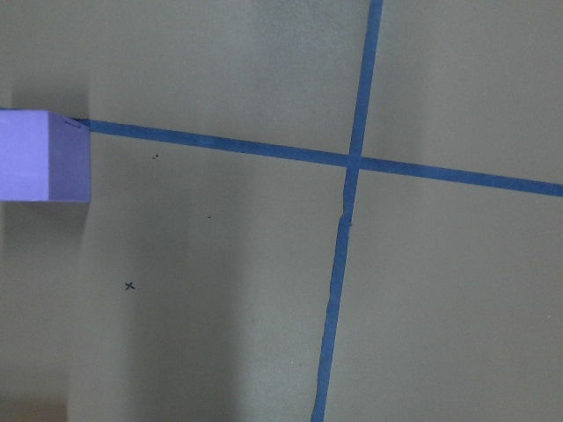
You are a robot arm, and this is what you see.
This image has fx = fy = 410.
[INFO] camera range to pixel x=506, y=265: 335 mm
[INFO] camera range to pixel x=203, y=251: 331 mm
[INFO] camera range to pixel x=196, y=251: 331 mm
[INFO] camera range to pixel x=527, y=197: 334 mm
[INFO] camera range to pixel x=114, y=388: 332 mm
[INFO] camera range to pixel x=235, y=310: 332 mm
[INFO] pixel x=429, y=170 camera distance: 332 mm
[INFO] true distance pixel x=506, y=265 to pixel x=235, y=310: 226 mm
